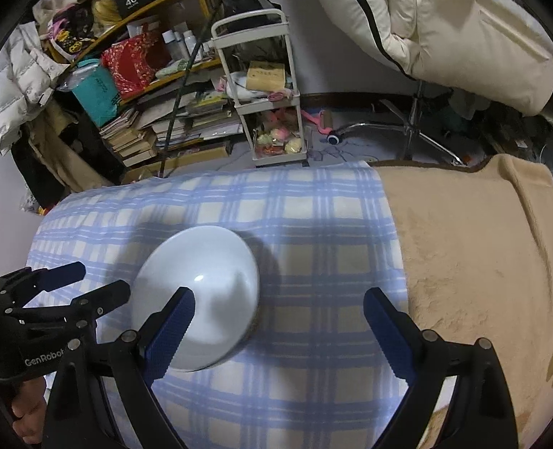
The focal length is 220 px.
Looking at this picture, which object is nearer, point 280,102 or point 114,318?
point 114,318

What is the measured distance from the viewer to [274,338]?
0.512ft

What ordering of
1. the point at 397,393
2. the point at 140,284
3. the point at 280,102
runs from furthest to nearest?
the point at 280,102, the point at 140,284, the point at 397,393

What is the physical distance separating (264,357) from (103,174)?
1227 mm

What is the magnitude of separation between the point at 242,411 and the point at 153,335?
0.123m

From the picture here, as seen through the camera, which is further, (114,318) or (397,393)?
(114,318)

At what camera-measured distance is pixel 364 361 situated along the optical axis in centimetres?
13.2

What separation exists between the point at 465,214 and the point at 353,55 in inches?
38.17

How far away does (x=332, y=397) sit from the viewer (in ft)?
0.401

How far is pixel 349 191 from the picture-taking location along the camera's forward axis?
22.8 cm

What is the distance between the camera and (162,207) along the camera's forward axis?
261 millimetres

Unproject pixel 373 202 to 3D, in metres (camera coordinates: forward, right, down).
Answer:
(0.214, 0.101, -0.023)

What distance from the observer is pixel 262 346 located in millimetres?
154

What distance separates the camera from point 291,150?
788 mm

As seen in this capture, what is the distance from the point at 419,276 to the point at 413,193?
0.101 metres

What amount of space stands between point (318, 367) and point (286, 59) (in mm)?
867

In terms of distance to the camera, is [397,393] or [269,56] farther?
[269,56]

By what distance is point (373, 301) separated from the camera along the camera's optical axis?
9.2cm

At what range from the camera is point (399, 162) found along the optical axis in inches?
11.57

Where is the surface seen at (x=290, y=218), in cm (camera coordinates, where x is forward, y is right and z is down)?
(21.7, 1.4, -0.6)

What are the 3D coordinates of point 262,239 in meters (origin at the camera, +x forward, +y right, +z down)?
(0.210, -0.013, 0.014)

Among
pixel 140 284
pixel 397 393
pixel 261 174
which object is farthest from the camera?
pixel 261 174

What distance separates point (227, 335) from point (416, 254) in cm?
18.0
